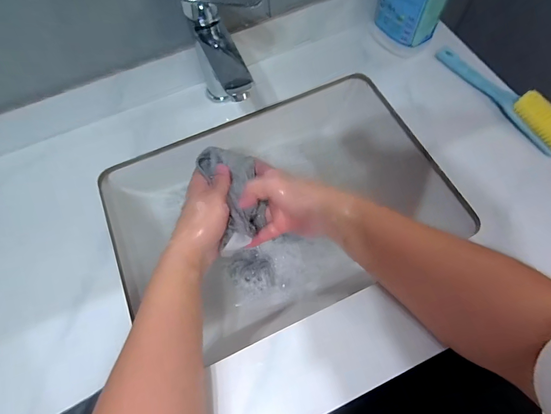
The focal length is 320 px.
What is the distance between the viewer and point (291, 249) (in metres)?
0.488

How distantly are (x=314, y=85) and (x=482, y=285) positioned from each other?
0.386m

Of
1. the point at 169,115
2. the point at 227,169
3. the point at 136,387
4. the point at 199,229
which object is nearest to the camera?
the point at 136,387

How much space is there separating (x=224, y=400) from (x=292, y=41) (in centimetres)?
50.0

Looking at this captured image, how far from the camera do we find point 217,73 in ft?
1.154

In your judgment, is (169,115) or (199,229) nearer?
(199,229)

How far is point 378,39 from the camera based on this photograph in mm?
506

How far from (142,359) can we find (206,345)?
0.132 meters

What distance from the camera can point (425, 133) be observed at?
454 mm

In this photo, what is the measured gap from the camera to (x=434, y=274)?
0.979 ft

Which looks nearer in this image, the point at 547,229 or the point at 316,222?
the point at 316,222

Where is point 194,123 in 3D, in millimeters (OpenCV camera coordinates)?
(-123, -127, 486)

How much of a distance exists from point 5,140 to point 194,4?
13.98 inches

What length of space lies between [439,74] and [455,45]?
0.081 meters

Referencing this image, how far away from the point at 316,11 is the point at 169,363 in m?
0.507

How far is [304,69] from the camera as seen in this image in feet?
1.705

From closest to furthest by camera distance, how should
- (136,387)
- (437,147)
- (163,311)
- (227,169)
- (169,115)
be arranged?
(136,387) → (163,311) → (227,169) → (437,147) → (169,115)

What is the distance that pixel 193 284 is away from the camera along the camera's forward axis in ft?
1.120

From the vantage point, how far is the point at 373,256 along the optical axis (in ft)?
1.094

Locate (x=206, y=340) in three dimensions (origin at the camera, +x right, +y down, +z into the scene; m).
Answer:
(-0.091, 0.177, 0.421)

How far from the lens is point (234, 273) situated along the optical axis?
0.472 metres

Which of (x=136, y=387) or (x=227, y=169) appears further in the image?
(x=227, y=169)

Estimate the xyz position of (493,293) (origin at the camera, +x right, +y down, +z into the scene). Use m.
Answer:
(0.193, 0.076, 0.280)
